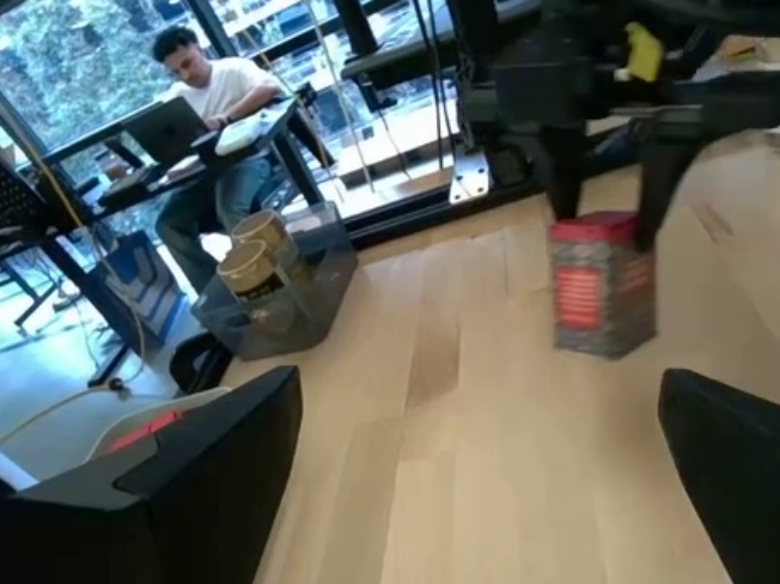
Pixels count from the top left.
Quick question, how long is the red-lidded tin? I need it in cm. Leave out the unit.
8.7
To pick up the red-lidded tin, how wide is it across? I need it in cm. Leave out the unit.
6.0
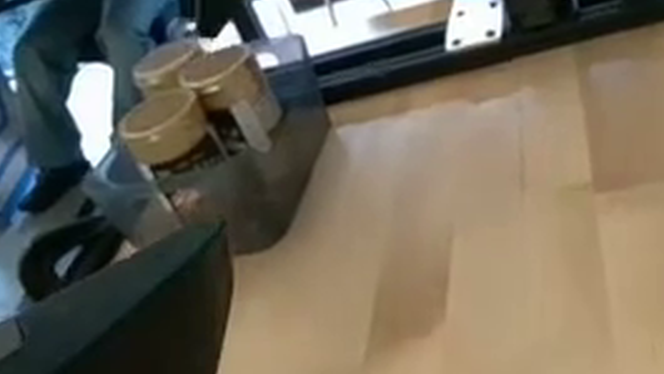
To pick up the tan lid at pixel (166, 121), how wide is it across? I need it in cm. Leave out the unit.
5.7
